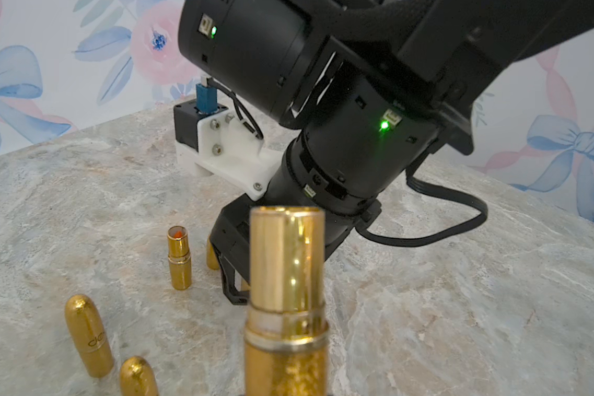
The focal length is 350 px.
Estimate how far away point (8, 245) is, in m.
0.338
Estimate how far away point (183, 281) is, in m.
0.317
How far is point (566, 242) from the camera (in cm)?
43.7
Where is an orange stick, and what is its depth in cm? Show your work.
Position in the image: (178, 257)
Opposite edges: (176, 225), (182, 290)
Size in the image = √((182 − 176)² + (290 − 225)²) = 65 px
Real size ≈ 6.0 cm
Distance from the camera = focal length × real size / size in the image = 350 × 6.0 / 65 = 32.3 cm
